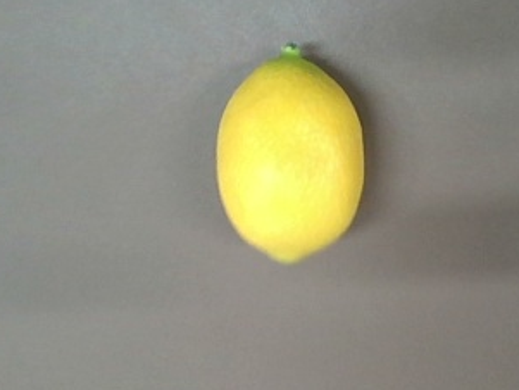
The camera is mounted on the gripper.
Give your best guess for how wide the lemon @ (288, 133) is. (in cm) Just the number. 7.5
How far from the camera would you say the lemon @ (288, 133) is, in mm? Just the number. 281
